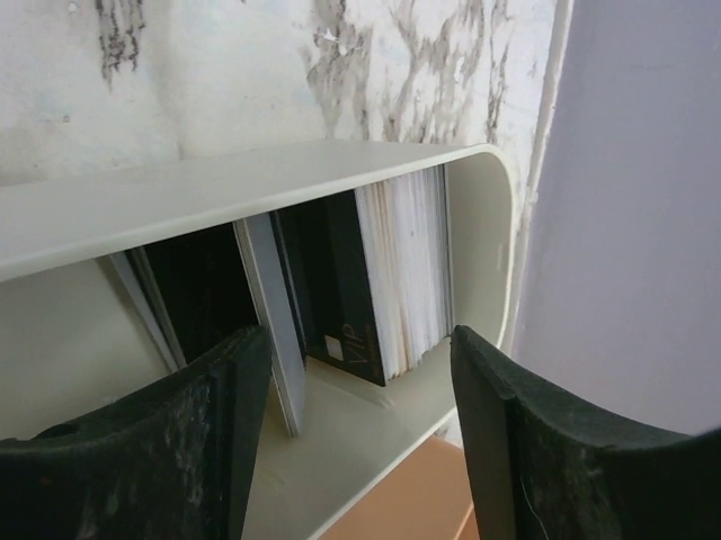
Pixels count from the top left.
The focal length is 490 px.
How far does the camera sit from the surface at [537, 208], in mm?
438 mm
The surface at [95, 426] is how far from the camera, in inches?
3 in
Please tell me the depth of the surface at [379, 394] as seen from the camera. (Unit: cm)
20 cm
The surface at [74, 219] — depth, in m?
0.09 m
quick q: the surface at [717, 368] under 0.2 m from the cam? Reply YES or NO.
NO
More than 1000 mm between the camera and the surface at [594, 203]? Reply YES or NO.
NO
